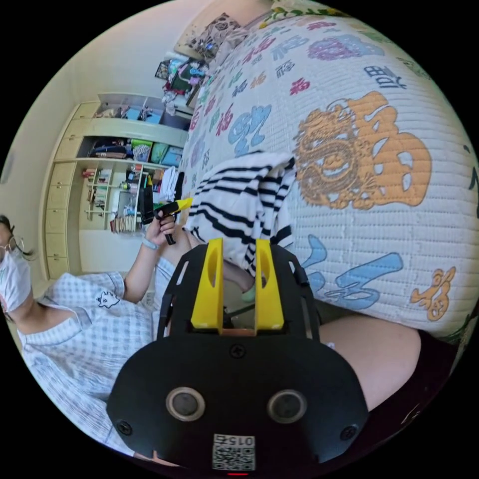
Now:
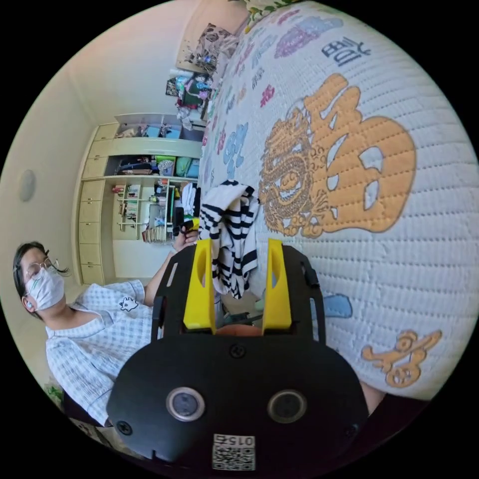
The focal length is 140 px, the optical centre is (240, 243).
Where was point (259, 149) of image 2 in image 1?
[289, 131]
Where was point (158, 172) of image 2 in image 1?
[132, 157]
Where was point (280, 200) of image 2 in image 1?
[323, 177]
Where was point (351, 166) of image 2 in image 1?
[392, 160]
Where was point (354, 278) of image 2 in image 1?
[401, 238]
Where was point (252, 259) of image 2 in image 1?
[287, 234]
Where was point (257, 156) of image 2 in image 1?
[287, 136]
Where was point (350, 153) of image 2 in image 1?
[390, 151]
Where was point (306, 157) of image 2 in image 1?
[352, 145]
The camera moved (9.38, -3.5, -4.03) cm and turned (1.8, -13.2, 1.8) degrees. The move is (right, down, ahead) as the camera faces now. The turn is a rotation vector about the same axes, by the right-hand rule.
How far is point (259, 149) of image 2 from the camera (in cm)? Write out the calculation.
In image 1: (289, 131)
Lens distortion: too large to triangulate
Depth by eye ≈ 21.8 cm
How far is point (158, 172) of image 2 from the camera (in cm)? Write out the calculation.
In image 1: (132, 157)
Lens distortion: too large to triangulate
Depth by eye ≈ 241.4 cm
